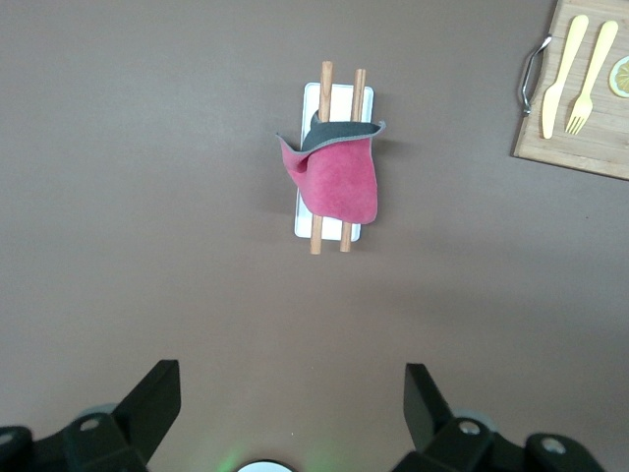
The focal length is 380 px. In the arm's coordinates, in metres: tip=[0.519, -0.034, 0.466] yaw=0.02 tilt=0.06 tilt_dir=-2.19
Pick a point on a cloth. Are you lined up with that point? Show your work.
Cloth: at (332, 172)
Going straight down, the gripper lands at: (320, 249)
Gap right in the picture ≈ 0.018 m
Gap up in the picture ≈ 0.102 m
Picture right, in the arm's axes = (cos(yaw), sin(yaw)) = (cos(0.02), sin(0.02)) = (1.000, 0.020)
Picture up, in the arm's axes = (-sin(yaw), cos(yaw)) = (-0.020, 1.000)
Move = gap right × picture right + gap up × picture up = 0.018 × (1.000, 0.020) + 0.102 × (-0.020, 1.000) = (0.016, 0.102) m
Target = tip + move = (0.519, -0.034) + (0.016, 0.102) = (0.535, 0.068) m
Distance to move = √(0.016² + 0.102²) = 0.103 m
Lined up (within 0.02 m)? 0.103 ≥ 0.02, so no
